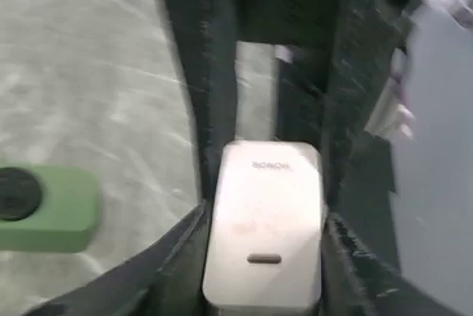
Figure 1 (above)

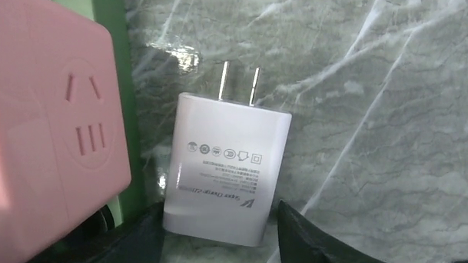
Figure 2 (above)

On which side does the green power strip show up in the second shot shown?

left

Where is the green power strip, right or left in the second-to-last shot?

left

